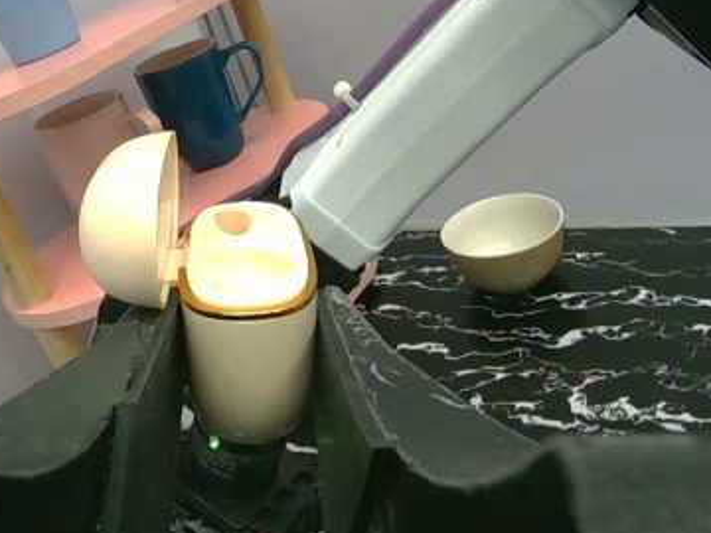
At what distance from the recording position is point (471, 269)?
74.8 centimetres

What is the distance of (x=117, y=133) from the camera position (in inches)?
24.43

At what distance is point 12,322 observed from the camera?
2.416 ft

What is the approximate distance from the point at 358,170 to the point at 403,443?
11.73 inches

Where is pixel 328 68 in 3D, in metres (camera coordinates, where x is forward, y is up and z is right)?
(0.927, 0.242, -0.033)

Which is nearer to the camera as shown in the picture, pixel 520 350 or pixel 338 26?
pixel 520 350

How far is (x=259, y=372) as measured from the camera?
0.397ft

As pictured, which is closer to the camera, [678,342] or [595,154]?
[678,342]

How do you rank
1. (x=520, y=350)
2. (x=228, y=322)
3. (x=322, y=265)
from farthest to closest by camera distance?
(x=520, y=350)
(x=322, y=265)
(x=228, y=322)

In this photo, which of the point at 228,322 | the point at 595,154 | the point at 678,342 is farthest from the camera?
the point at 595,154

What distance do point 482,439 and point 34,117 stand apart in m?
0.752

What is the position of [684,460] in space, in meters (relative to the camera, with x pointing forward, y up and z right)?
(0.036, -0.008, 0.014)

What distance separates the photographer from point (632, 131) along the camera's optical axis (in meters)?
0.826

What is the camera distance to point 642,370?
2.094 ft

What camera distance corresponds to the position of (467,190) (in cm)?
94.1

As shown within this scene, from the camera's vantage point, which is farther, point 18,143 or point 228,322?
point 18,143

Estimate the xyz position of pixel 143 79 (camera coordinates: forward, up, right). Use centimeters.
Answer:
(68.4, 17.2, -19.6)

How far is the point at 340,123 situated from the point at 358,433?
1.046 feet

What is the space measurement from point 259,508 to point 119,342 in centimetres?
39.3

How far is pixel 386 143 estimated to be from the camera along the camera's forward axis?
1.192 feet

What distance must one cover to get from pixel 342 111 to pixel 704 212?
23.01 inches

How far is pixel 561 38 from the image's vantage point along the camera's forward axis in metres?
0.334

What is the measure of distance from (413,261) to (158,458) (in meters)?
0.780
